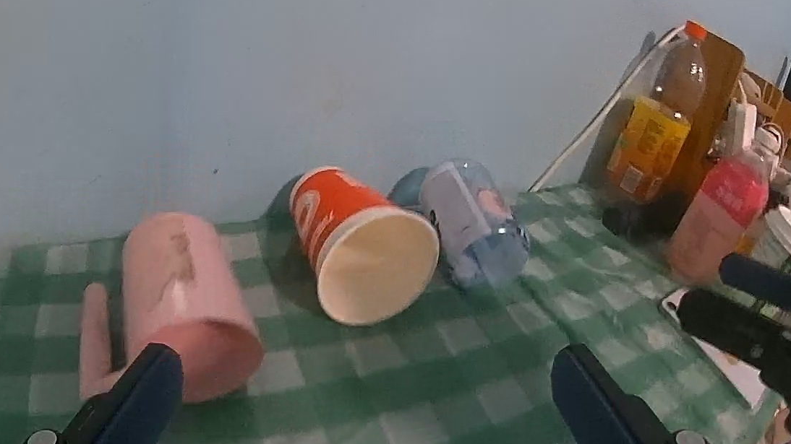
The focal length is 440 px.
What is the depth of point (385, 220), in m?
0.283
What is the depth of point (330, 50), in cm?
31.8
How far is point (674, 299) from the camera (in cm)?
38.0
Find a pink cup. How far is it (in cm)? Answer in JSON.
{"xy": [180, 289], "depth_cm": 20.4}
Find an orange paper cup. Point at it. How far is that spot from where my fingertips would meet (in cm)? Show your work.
Where the fingertips would meet: pixel (363, 327), depth ≈ 13.1 cm
Orange paper cup: pixel (373, 255), depth ≈ 31.0 cm
Ahead = object depth - fingertip depth = 31.0 - 13.1 = 17.9 cm
Right of the fingertips ≈ 0.7 cm
Down from the fingertips ≈ -0.4 cm
Total distance = √(ahead² + right² + down²) = √(17.9² + 0.7² + (-0.4)²) = 17.9 cm
